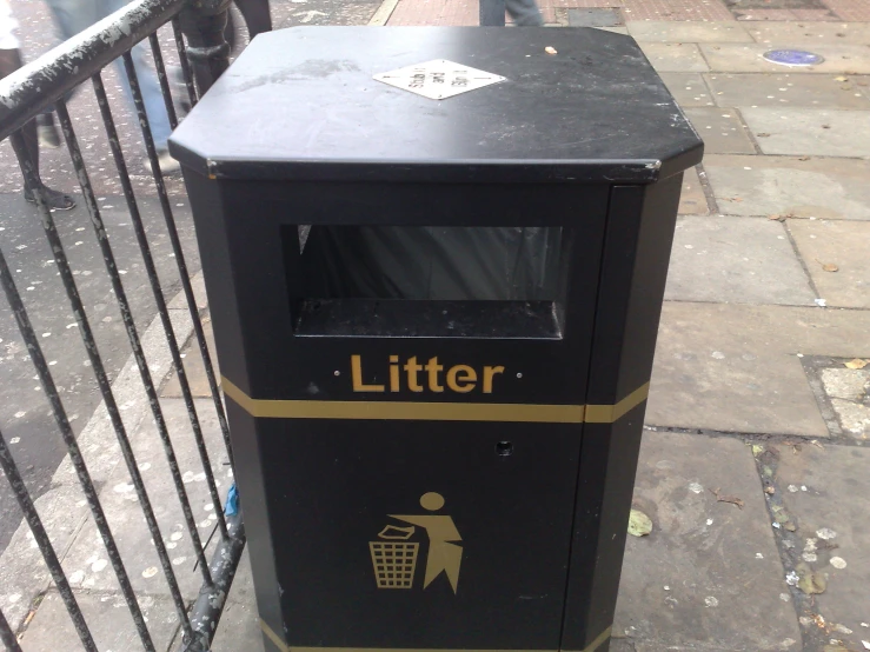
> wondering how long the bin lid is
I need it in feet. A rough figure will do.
Looks like 2 ft.
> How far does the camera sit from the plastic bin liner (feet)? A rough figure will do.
Around 5 ft.
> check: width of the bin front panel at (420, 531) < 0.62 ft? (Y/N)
N.
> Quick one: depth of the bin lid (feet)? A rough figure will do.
5 ft or so.
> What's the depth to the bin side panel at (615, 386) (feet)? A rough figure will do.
Roughly 5 ft.
